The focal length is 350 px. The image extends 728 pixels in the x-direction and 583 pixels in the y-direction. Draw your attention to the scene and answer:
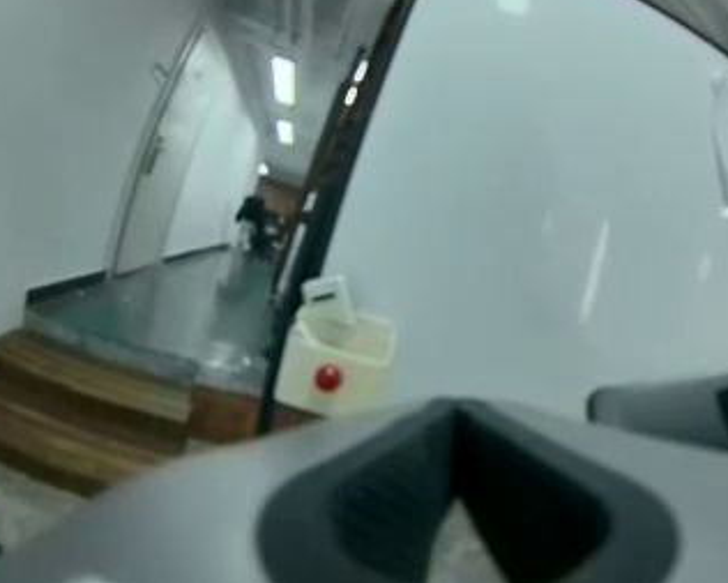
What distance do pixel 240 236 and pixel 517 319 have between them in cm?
489.5

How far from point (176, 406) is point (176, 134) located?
7.391 ft

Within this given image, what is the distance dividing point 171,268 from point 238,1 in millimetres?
2411

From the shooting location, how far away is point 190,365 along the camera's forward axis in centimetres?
169.2

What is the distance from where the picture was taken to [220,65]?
2.893 meters

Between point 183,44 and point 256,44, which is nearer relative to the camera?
point 183,44

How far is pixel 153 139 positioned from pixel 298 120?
7.607 ft

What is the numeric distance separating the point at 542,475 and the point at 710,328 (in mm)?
710

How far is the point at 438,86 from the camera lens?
45.1 centimetres

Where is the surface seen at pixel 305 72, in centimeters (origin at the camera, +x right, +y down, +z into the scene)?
(-69.5, -219.1, 317.7)

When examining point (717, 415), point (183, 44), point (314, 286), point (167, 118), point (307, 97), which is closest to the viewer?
point (717, 415)

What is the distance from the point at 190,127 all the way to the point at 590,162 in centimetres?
335.7

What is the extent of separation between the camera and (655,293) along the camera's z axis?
1.496 ft

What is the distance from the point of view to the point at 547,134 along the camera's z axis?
443mm

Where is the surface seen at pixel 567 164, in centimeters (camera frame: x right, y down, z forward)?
(30.9, -19.0, 44.5)

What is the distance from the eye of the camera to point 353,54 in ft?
8.566

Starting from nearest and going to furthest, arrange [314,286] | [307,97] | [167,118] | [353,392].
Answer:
[353,392] → [314,286] → [167,118] → [307,97]

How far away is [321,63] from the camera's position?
2.921m

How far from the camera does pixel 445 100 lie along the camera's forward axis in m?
0.452

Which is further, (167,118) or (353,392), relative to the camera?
(167,118)

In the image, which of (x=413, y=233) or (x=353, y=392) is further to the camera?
(x=413, y=233)

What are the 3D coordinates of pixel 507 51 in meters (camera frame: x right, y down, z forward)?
(0.215, -0.379, 0.433)

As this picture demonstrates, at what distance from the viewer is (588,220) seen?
0.453 m
